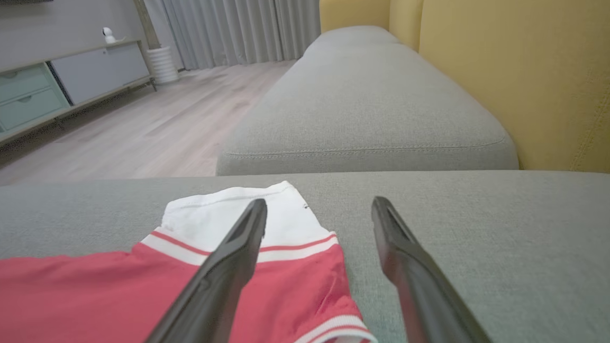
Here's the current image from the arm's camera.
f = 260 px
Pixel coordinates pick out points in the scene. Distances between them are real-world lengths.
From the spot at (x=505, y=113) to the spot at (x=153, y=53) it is 3228 millimeters.
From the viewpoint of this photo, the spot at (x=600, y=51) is 296 millimeters away.
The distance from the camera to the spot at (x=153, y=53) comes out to 2801 millimeters.
